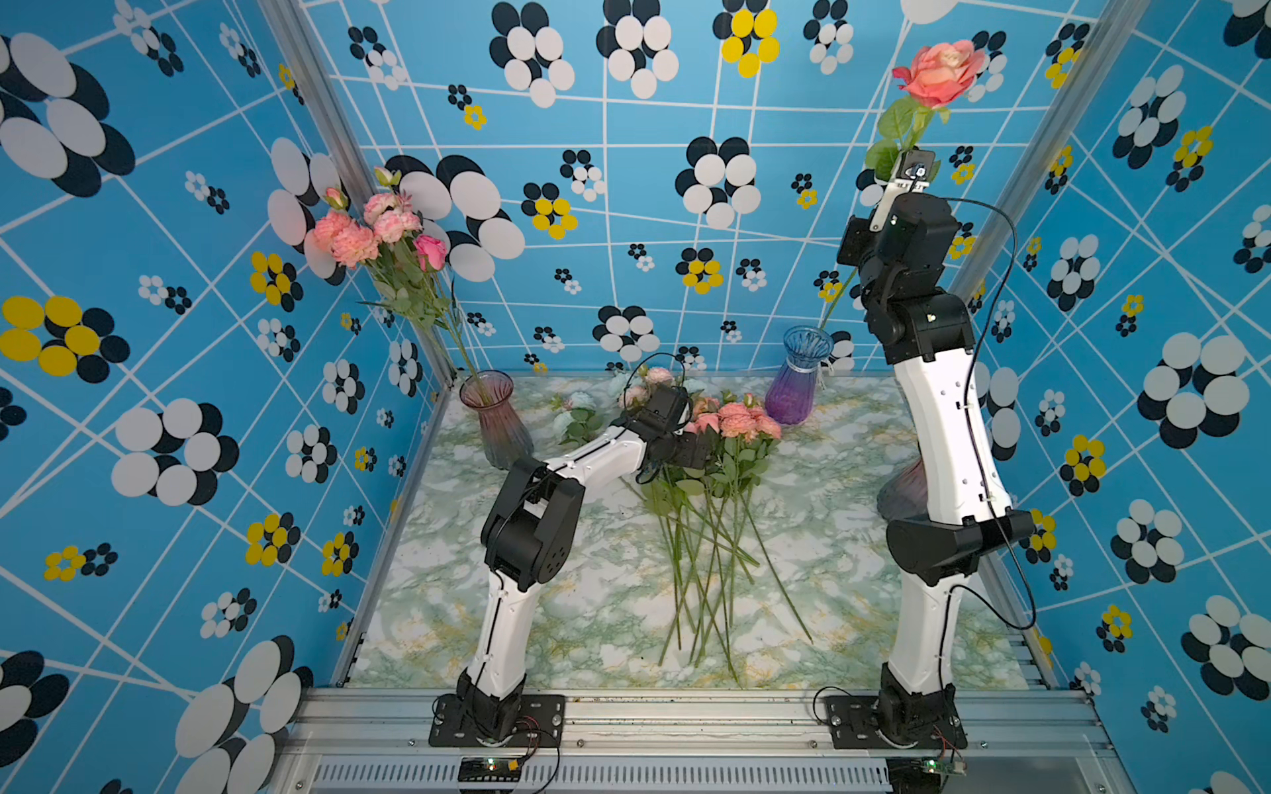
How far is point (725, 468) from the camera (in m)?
0.964
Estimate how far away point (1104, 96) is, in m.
0.746
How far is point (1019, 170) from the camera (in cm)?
86.5
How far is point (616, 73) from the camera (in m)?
0.775
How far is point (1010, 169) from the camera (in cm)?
88.2
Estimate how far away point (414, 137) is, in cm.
84.0
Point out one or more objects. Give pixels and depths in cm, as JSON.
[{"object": "magenta pink rose stem", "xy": [430, 251], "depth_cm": 79.8}, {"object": "pink grey ribbed glass vase", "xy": [508, 446], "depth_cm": 99.2}, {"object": "large pink carnation stem", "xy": [345, 241], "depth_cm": 74.5}, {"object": "aluminium front frame rail", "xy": [365, 742], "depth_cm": 74.6}, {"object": "purple blue ribbed glass vase", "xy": [791, 392], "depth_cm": 119.1}]
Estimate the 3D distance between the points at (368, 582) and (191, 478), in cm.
43.6
